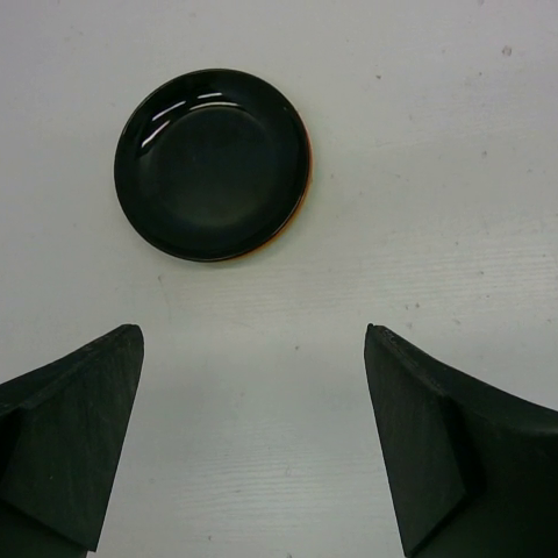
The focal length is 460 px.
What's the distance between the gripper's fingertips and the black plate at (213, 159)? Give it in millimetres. 233
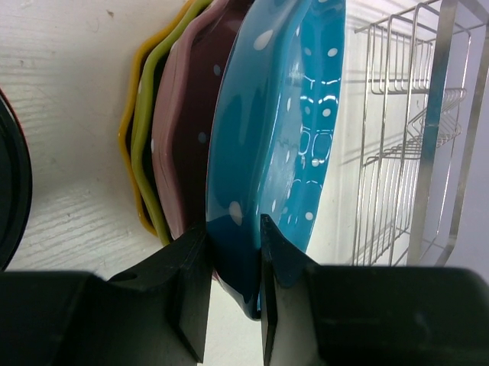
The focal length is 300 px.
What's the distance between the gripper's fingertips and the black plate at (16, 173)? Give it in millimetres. 98
